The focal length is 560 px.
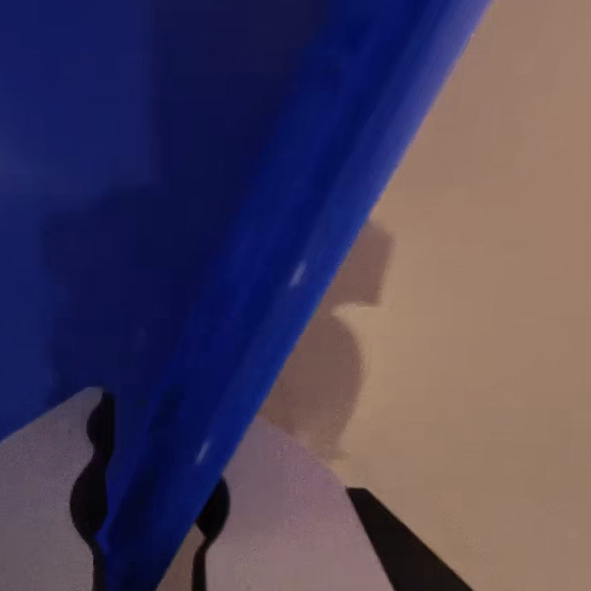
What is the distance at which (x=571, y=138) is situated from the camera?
0.169 m

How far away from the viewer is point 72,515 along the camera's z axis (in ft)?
0.257

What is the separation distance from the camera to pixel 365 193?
0.250ft

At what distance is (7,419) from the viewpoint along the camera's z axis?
0.590ft

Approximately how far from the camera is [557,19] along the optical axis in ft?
0.536

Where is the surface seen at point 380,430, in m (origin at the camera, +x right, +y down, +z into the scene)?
(0.026, 0.045, 0.185)

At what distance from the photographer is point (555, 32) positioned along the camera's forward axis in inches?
6.46

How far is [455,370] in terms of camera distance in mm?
181

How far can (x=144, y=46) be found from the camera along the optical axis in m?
0.160

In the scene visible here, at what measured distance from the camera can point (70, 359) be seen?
176 millimetres

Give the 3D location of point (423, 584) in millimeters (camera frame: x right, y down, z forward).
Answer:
(18, 41, 77)

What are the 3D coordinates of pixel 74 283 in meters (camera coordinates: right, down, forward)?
(-0.070, -0.003, 0.171)
